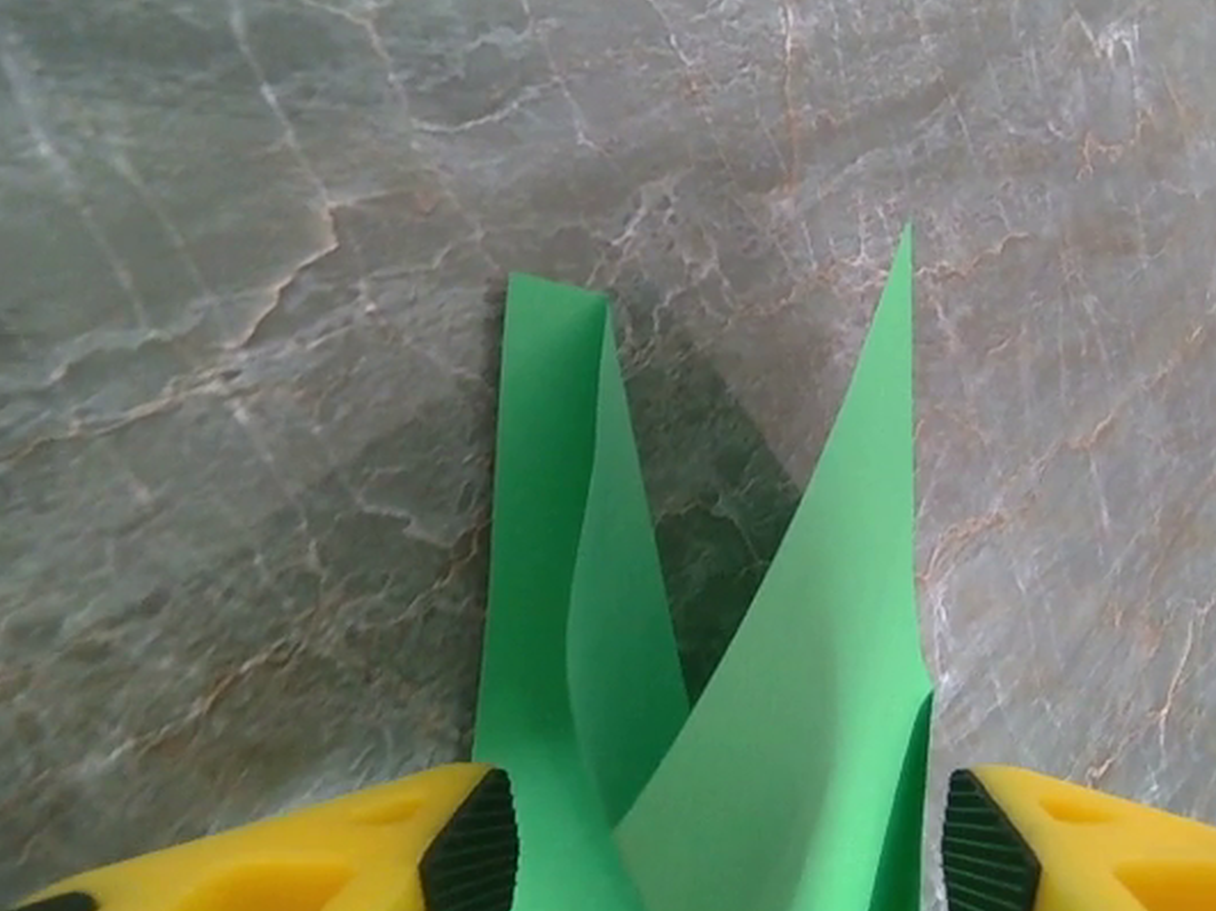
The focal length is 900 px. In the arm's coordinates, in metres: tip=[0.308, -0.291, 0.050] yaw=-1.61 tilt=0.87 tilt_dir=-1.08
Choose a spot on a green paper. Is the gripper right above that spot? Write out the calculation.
Green paper: pixel (582, 699)
Going straight down, the gripper lands at: (533, 723)
Error right in the picture ≈ 0.007 m
Error up in the picture ≈ 0.001 m
Picture right, in the arm's axes = (cos(yaw), sin(yaw)) = (cos(-1.61), sin(-1.61)) = (-0.039, -0.999)
Picture up, in the arm's axes = (-sin(yaw), cos(yaw)) = (0.999, -0.039)
Move = error right · picture right + error up · picture up = 0.007 · (-0.039, -0.999) + 0.001 · (0.999, -0.039) = (0.001, -0.007) m
Target = tip + move = (0.308, -0.291) + (0.001, -0.007) = (0.309, -0.298) m
Length of the move = √(0.001² + (-0.007)²) = 0.007 m
Lined up (within 0.02 m)? 0.007 < 0.02, so yes
